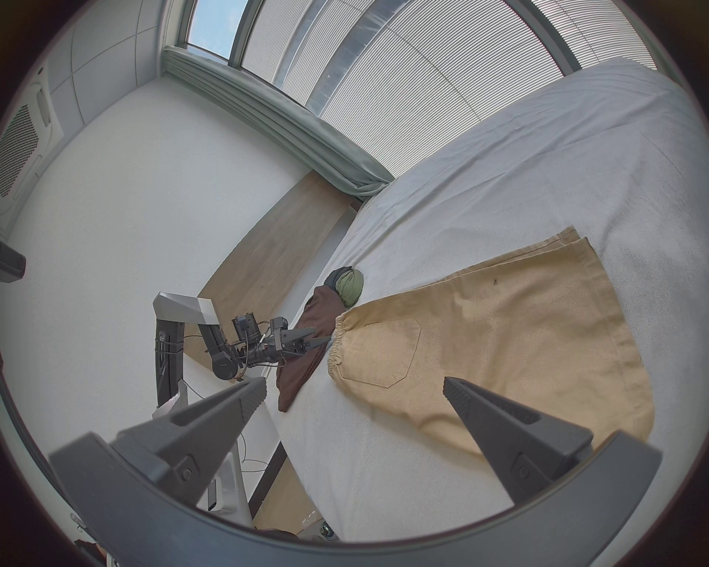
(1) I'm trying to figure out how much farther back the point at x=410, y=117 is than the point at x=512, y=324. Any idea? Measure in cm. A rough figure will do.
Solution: 69 cm
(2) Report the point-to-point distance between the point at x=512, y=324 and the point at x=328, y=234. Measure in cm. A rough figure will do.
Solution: 120 cm
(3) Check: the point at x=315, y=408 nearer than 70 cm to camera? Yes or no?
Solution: Yes
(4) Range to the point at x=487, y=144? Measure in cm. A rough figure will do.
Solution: 47 cm
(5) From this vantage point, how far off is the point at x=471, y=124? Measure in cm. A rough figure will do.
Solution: 76 cm
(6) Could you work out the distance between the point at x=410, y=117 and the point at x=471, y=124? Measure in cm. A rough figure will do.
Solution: 36 cm
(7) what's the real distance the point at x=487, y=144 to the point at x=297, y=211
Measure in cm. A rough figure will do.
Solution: 109 cm
